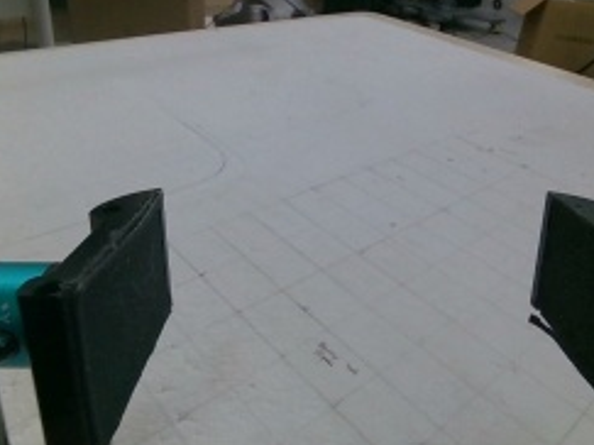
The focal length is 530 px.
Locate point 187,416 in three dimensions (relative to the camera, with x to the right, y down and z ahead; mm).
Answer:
(-30, 53, 149)

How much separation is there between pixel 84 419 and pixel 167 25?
2343 millimetres

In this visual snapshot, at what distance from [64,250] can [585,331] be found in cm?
17.8

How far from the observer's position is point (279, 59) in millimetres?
425

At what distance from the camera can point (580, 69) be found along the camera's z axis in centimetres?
254.9

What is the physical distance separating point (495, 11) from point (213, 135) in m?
3.750

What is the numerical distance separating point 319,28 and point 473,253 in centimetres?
36.8

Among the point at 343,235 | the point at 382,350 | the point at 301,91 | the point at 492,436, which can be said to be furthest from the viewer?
the point at 301,91

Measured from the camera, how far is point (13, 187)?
0.236m

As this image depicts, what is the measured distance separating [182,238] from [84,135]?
0.109 meters

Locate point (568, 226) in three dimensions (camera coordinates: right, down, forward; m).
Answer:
(0.048, 0.001, 0.093)

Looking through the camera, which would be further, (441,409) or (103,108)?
(103,108)

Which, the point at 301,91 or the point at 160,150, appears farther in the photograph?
the point at 301,91

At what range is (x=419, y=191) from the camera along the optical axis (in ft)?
0.869

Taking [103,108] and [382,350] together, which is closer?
[382,350]

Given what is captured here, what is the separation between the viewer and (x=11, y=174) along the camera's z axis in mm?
245

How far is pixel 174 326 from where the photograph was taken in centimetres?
17.5

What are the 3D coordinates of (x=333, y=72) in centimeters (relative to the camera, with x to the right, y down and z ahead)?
(2.9, -11.8, 40.9)

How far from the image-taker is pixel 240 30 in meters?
0.490

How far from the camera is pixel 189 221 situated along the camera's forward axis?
0.226m

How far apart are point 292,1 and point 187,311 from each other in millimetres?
2494

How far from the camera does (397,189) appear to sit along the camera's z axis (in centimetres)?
26.4

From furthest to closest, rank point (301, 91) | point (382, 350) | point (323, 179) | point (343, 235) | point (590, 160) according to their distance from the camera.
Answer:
point (301, 91), point (590, 160), point (323, 179), point (343, 235), point (382, 350)
